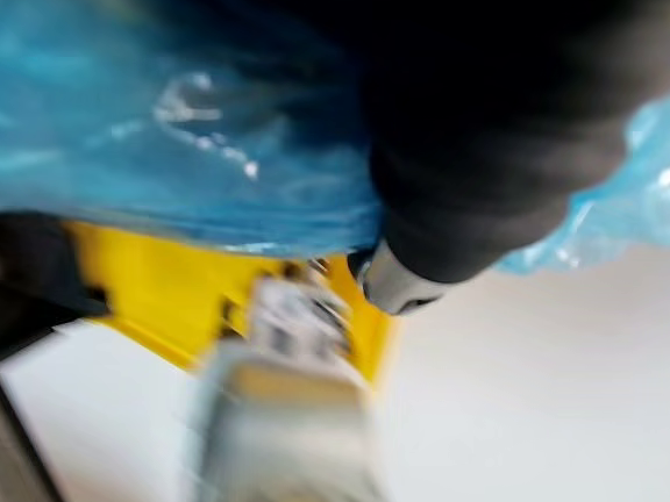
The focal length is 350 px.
whether the spot at (x=327, y=408) is farther from the viewer than the spot at (x=225, y=41)
A. Yes
B. No
A.
In this picture, how far from the camera is the blue bag at (x=137, y=122)?
A. 16.8cm
B. 8.0cm
B.
Distance, the blue bag at (x=137, y=122) to the spot at (x=225, y=41) in centimeters?
2.7cm
Now determine: the spot at (x=80, y=105) or the spot at (x=498, y=146), which is farther from the camera?
A. the spot at (x=498, y=146)
B. the spot at (x=80, y=105)
B.
